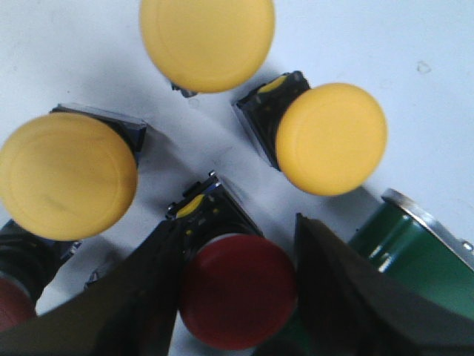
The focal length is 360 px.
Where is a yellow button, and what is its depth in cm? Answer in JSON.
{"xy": [68, 170], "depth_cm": 10.4}
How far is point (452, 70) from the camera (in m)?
0.208
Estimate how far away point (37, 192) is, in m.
0.104
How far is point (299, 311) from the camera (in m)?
0.119
